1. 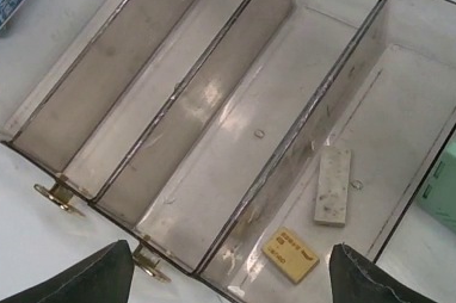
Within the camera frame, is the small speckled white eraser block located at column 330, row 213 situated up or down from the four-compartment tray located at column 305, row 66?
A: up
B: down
B
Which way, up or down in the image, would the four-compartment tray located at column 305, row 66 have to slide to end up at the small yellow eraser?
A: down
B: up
A
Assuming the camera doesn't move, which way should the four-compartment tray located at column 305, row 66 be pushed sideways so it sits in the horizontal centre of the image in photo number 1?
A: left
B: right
A
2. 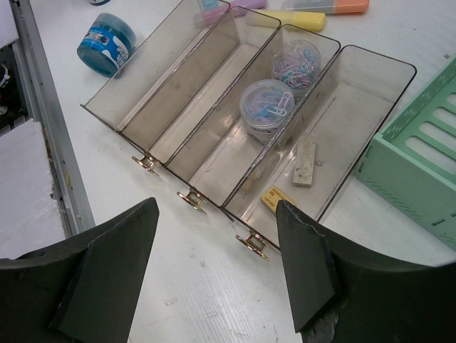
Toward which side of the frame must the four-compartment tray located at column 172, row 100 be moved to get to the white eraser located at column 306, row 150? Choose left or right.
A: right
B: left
A
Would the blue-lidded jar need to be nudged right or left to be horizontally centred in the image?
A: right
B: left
A
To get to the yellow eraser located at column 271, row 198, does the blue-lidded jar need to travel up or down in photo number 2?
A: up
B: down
B
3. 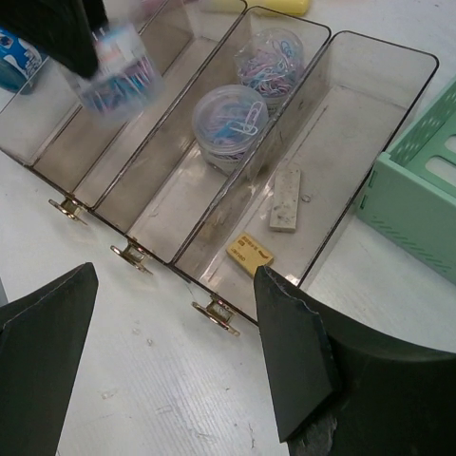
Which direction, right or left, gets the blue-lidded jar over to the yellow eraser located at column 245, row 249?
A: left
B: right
B
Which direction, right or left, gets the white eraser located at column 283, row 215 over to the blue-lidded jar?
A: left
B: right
A
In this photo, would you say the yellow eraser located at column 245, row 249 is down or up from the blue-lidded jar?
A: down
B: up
A
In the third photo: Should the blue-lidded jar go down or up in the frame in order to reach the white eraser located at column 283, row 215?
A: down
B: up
A
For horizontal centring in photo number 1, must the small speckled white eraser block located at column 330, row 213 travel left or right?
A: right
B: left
B
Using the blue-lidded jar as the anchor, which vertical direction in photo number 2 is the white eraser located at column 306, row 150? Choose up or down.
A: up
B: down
B
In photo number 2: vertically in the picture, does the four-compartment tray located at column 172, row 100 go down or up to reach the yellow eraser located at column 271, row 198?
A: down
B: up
A
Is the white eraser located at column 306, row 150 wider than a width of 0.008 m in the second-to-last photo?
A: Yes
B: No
A
